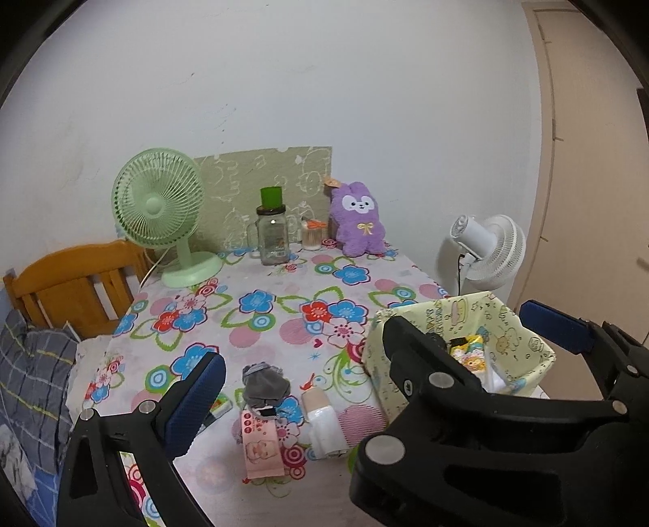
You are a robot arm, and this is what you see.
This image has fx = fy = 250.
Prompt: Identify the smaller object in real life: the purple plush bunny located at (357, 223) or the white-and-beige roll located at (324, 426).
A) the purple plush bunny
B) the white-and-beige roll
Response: B

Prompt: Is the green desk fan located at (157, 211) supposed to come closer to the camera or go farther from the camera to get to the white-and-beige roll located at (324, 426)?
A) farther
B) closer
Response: B

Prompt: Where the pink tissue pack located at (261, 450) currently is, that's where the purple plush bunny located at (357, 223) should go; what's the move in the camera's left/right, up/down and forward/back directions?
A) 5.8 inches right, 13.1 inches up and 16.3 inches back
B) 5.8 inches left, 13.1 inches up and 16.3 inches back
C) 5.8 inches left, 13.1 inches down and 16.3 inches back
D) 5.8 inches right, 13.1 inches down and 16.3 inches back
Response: C

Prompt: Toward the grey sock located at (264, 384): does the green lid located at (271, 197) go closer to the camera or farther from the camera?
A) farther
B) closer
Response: B

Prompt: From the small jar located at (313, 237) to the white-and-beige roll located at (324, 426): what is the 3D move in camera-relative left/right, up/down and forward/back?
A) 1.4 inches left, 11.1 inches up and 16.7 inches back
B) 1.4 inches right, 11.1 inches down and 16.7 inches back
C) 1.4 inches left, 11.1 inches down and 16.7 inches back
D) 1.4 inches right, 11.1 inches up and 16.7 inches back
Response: B

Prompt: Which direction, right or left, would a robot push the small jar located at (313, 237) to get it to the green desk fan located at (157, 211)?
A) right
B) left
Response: B

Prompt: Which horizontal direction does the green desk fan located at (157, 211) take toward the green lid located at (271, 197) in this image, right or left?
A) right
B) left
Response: A

